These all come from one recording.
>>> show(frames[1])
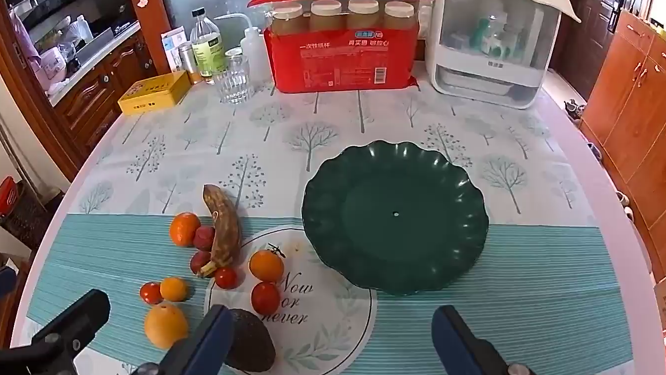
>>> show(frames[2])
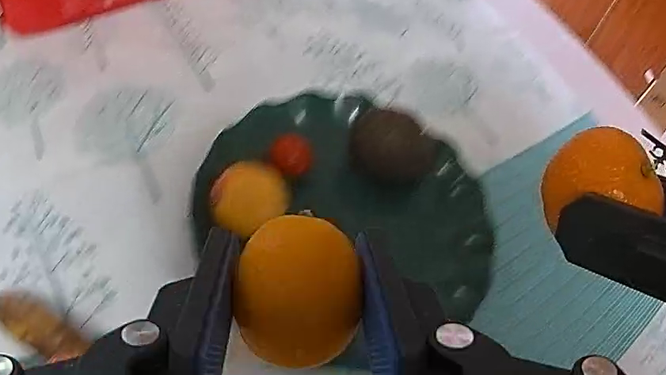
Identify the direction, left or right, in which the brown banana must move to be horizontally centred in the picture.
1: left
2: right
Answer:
2: right
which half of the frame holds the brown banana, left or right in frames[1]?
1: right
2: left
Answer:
2: left
